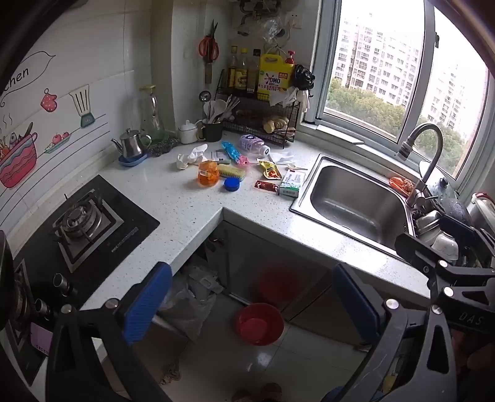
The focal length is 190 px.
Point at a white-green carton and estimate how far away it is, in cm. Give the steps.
Pixel: (291, 182)
Opposite edges: (282, 181), (300, 186)
Size in pixels = √((300 − 282)² + (186 − 181)²) = 19 px
Actual size ≈ 5.5 cm
Distance = focal length × actual size / size in pixels = 190 × 5.5 / 19 = 55.0 cm
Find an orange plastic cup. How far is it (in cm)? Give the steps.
Pixel: (207, 173)
Opposite edges: (198, 173), (219, 173)
Size in pixels = 219 − 198 = 21 px
Actual size ≈ 6.0 cm
Distance = focal length × actual size / size in pixels = 190 × 6.0 / 21 = 54.3 cm
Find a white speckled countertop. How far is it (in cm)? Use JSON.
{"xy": [173, 213], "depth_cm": 45.5}
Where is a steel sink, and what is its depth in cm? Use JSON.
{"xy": [355, 198], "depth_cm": 74.1}
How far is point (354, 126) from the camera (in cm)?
75.0
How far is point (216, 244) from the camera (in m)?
0.635
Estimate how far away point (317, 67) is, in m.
0.624
